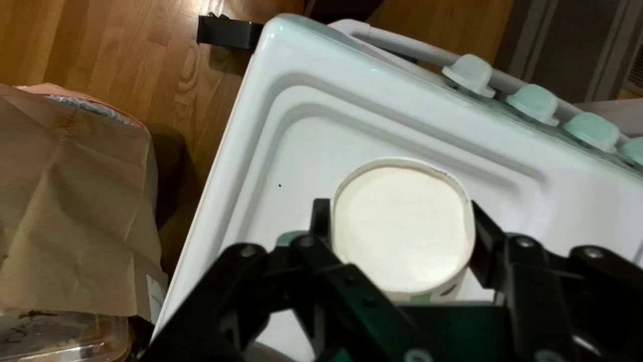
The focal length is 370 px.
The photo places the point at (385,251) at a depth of 14.7 cm.
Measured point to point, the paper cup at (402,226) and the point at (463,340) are 7.1 cm apart.
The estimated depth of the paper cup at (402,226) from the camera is 15.3 cm.
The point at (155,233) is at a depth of 48.3 cm.
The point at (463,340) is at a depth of 8.4 cm.
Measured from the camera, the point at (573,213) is 29.8 cm away.
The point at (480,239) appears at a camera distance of 14.0 cm.
